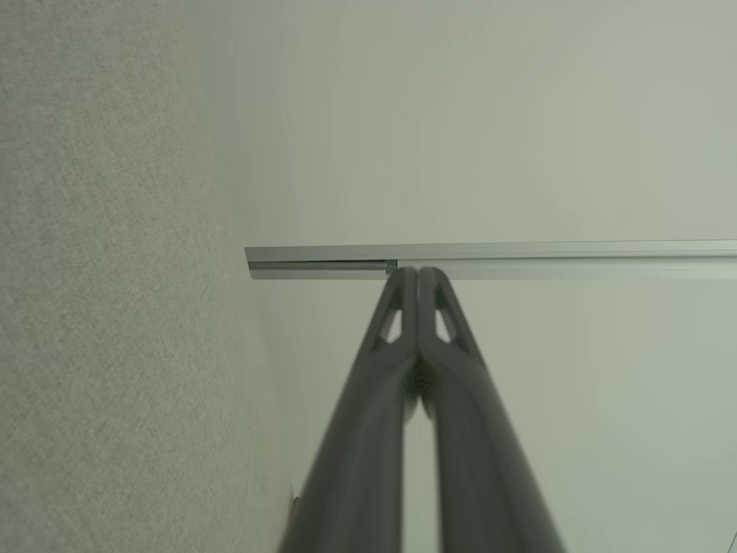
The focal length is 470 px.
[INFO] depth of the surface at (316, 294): 789 millimetres.
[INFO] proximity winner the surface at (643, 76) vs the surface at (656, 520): The surface at (643, 76).
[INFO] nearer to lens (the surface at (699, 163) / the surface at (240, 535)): The surface at (240, 535).
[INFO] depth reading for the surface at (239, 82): 657 millimetres.
